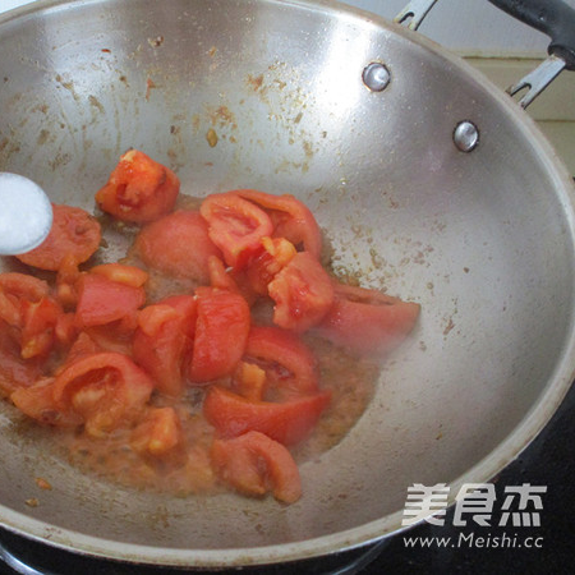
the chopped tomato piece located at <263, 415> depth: 471 mm
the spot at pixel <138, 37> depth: 557 mm
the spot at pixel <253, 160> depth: 586 mm
